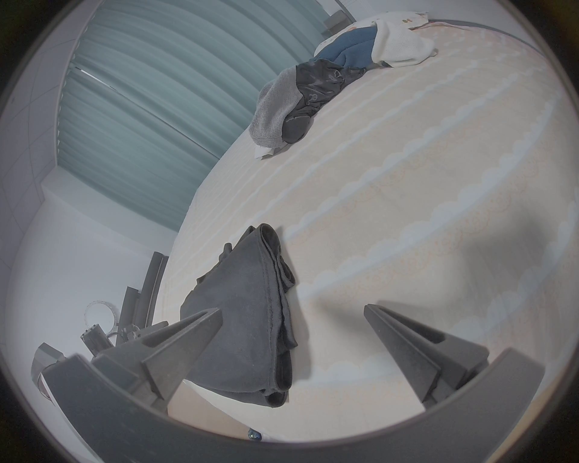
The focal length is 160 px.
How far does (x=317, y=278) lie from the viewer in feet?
0.454

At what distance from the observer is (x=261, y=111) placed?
0.861ft

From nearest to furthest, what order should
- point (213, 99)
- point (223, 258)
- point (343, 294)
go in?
point (343, 294) → point (223, 258) → point (213, 99)

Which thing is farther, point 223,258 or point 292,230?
point 223,258

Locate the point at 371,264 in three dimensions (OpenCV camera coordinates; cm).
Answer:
(6.3, 2.5, 11.1)

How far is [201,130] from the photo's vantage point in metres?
1.237

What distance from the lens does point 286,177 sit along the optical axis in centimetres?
25.4

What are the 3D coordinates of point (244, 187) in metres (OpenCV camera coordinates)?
(-0.113, -0.113, 0.380)

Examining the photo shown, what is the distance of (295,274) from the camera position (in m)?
0.158

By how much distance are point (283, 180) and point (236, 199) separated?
6.74 inches

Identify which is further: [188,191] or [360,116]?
[188,191]

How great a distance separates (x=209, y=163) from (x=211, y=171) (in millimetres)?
370

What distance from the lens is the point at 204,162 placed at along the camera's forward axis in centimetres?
150.3

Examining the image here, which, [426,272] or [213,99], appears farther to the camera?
[213,99]

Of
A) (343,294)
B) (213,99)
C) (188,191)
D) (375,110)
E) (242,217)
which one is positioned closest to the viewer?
(343,294)

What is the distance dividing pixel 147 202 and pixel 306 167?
8.412 ft

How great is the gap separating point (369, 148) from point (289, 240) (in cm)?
14.4

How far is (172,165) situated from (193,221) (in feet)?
4.149

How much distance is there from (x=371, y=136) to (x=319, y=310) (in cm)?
20.5

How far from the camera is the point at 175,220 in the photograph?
2.102 m

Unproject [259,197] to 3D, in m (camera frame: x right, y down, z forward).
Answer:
(-0.056, -0.065, 0.291)

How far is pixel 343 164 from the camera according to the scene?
0.576 ft

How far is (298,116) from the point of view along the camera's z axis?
0.269 metres
